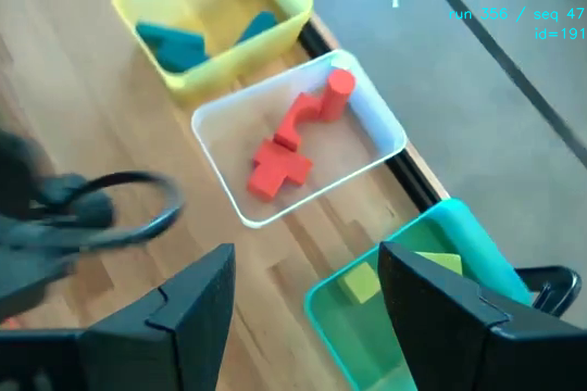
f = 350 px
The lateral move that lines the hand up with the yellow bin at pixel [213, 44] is 9.0 cm to the left.
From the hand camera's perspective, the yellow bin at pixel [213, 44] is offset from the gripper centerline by 7.9 cm up.
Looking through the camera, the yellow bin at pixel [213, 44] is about 43.0 cm away.
